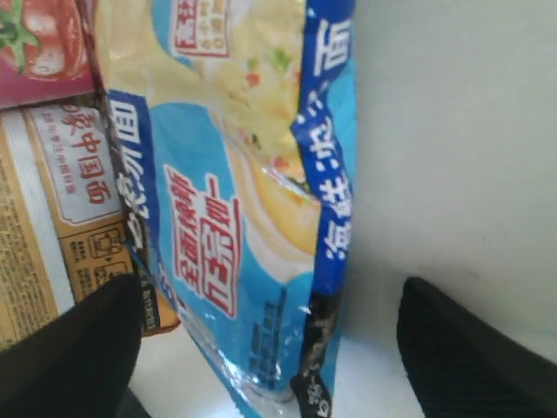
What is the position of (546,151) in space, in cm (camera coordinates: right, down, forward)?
(5.1, -0.7, 8.1)

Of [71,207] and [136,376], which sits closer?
[71,207]

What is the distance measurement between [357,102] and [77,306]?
0.082 m

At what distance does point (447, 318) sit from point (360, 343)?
0.051 metres

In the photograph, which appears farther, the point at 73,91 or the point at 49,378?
the point at 73,91

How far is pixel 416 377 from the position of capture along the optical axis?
11.0 cm

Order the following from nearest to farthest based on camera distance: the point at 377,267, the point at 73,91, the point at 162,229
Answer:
the point at 377,267
the point at 162,229
the point at 73,91

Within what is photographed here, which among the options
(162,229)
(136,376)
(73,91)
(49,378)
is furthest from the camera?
(136,376)

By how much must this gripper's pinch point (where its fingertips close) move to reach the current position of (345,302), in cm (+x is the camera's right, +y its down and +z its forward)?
(2.3, 0.4, 2.0)

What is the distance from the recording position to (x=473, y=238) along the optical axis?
0.098m

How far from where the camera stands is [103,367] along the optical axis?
3.69 inches

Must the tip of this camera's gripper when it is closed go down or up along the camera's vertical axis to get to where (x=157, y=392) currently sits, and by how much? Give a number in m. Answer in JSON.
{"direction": "down", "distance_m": 0.136}

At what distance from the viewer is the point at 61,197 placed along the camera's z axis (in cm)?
23.7

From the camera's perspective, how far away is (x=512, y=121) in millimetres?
85

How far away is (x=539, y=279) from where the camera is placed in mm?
90

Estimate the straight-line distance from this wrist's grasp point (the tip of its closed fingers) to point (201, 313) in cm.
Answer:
3.7

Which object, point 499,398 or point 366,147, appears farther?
point 366,147

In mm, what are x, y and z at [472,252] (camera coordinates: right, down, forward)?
(45, 14, 99)

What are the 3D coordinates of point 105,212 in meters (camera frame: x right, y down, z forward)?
(-0.100, 0.012, 0.252)

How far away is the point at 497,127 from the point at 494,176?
10 mm

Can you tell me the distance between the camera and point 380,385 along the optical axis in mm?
139

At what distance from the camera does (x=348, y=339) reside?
5.67 inches

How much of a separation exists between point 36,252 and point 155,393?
19.1cm

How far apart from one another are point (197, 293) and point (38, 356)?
0.070 meters

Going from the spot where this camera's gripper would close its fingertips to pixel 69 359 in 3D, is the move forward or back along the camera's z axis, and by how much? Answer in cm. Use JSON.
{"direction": "back", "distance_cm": 4.2}

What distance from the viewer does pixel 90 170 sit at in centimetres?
24.7

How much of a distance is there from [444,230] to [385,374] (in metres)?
0.058
